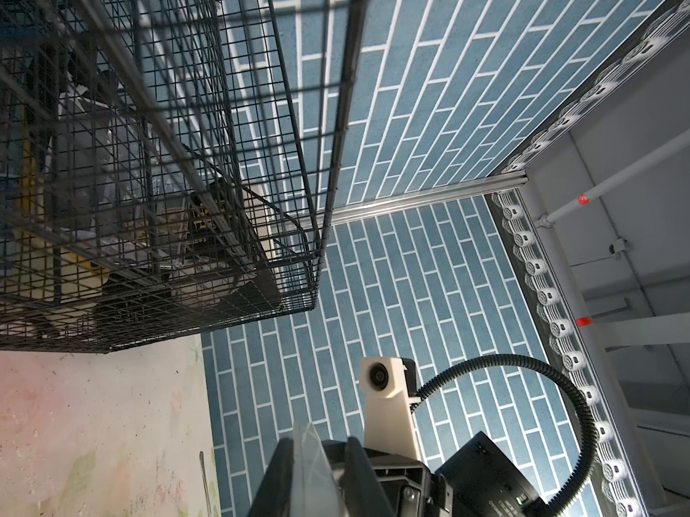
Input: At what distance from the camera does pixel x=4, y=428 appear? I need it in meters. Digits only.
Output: 0.180
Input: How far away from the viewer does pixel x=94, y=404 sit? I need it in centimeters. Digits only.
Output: 27.0
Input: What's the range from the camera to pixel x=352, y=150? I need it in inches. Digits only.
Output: 23.5
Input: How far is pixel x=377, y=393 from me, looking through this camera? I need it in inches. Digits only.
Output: 8.8
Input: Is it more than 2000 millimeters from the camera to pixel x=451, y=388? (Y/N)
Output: N
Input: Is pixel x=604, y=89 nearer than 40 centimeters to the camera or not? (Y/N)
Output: N
